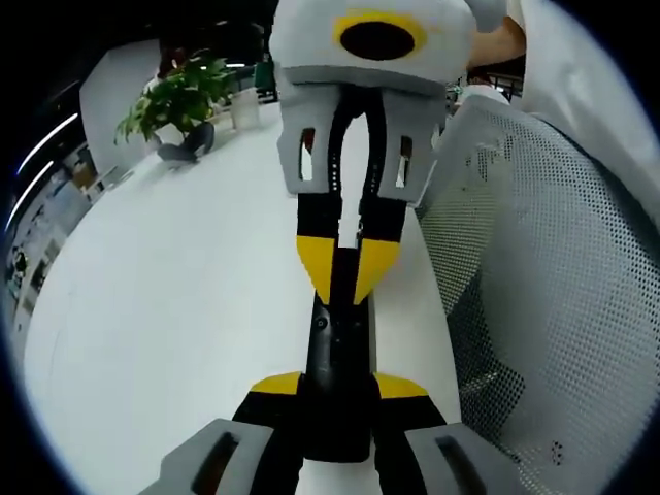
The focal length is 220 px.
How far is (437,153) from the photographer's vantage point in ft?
0.717

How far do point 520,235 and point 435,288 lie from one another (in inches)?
3.53

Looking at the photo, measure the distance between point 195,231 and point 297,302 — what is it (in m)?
0.177

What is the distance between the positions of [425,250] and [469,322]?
83 mm

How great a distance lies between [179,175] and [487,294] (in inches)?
23.05

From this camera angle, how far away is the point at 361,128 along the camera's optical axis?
0.486m

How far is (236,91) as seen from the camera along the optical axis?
0.450m

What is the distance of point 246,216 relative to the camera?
9.47 inches

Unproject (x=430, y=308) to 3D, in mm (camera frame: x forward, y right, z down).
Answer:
(158, 70, 34)

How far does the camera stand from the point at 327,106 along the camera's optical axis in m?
0.092

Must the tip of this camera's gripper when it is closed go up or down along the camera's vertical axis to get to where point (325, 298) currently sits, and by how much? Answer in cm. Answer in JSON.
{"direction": "up", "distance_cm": 2.7}

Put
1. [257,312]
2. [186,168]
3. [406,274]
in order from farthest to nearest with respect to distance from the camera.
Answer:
[186,168], [406,274], [257,312]

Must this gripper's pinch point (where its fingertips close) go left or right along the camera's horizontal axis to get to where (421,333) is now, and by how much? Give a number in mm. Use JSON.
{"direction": "right", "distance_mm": 60}

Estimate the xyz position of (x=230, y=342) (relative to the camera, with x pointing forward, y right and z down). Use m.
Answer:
(0.142, -0.083, 0.058)

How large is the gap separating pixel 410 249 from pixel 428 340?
0.091 metres

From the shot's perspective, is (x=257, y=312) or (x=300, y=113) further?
(x=257, y=312)

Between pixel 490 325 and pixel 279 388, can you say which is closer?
pixel 279 388

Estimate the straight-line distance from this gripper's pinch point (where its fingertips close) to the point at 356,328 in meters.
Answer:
0.029

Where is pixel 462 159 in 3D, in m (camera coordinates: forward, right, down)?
(0.193, 0.134, -0.117)

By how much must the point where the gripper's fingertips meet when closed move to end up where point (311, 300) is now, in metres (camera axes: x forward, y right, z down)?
(0.042, -0.020, -0.023)

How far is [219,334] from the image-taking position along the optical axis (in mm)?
145

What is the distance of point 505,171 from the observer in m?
0.145

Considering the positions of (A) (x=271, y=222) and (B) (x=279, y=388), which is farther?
(A) (x=271, y=222)

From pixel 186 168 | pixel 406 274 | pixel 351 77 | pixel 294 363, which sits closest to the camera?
pixel 351 77

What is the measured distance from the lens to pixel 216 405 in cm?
10.9

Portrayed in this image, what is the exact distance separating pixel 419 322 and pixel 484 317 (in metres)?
0.072

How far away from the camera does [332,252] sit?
0.132m
